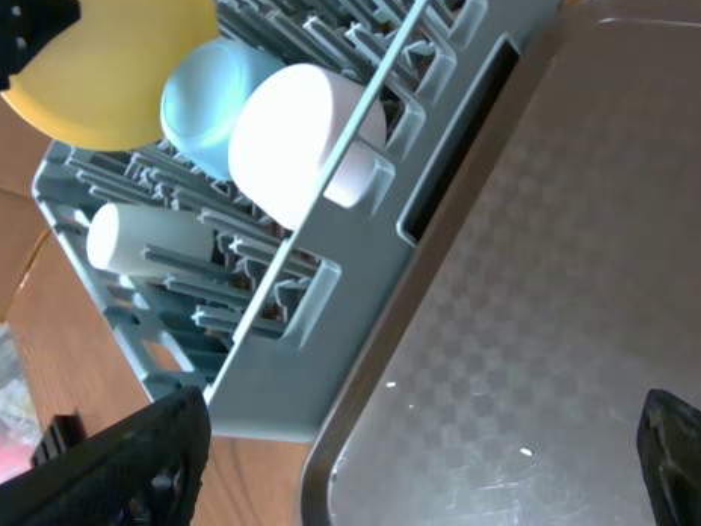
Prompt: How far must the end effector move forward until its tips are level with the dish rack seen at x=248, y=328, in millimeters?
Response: 160 mm

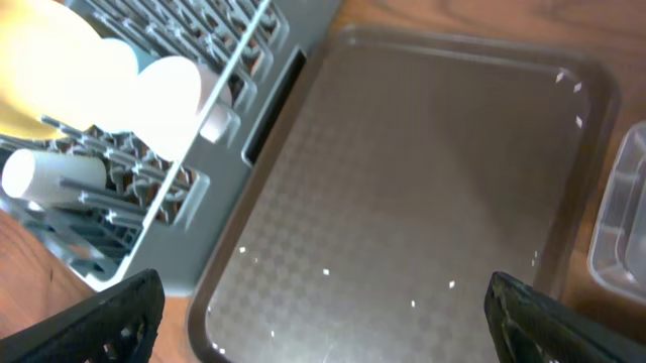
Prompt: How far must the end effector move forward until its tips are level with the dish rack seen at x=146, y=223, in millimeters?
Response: 176 mm

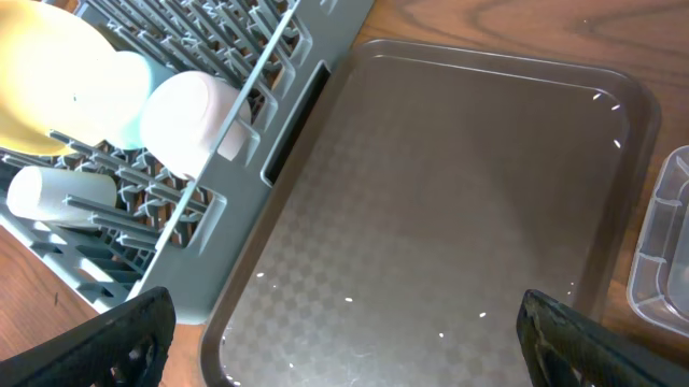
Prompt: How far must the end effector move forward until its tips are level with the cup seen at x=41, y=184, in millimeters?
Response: 271 mm

